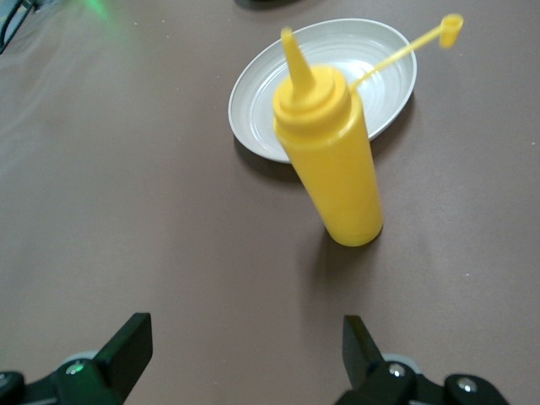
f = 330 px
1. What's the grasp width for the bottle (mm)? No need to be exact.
45
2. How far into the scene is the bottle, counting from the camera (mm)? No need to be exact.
170
